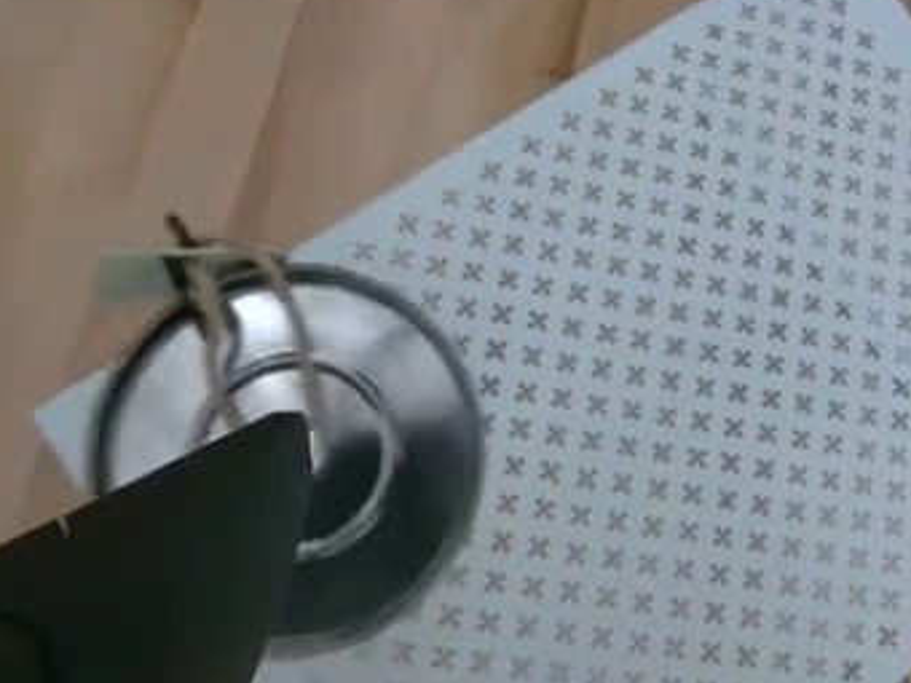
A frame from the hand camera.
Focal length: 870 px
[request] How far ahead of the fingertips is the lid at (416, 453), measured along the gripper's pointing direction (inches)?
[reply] around 2.3 inches
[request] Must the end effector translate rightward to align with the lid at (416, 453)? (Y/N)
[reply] N
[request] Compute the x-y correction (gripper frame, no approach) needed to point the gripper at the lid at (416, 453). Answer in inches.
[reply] left 1.4 inches, down 1.4 inches
